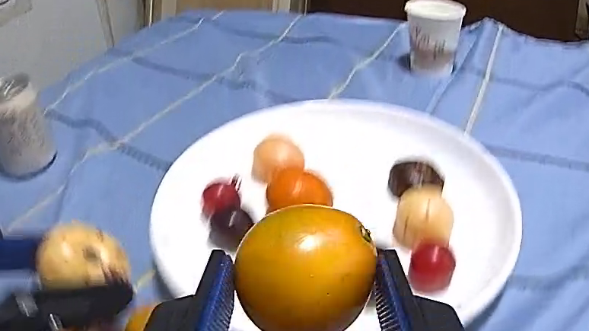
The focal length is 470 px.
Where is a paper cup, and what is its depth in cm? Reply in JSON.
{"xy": [436, 19], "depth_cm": 51.4}
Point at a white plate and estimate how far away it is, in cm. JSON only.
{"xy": [351, 143], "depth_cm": 41.4}
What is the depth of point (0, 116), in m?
0.38
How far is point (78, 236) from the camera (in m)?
0.17
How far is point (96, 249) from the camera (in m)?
0.17
